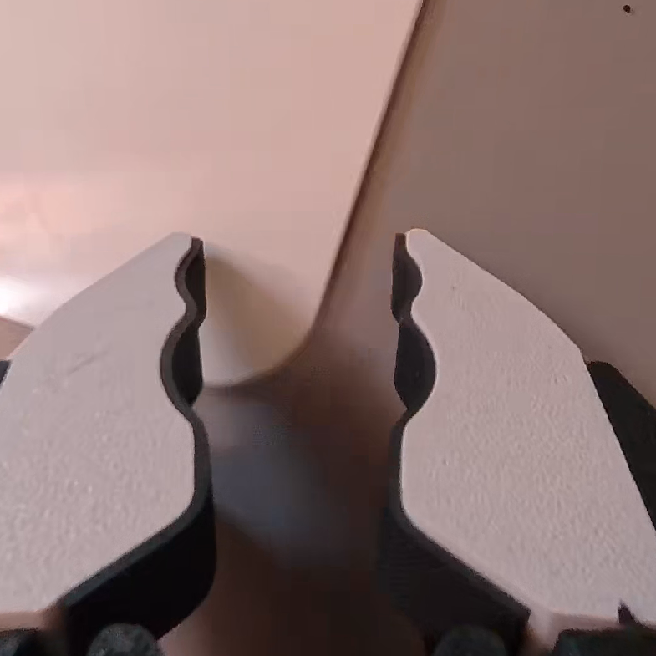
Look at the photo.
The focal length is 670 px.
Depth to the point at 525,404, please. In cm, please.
8.9 cm.
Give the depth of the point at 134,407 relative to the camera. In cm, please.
8.5 cm.
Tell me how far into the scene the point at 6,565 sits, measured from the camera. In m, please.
0.067 m.
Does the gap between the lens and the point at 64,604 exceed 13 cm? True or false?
False.
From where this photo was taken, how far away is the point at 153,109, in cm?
15.0 cm.
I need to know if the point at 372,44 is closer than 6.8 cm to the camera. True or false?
False.
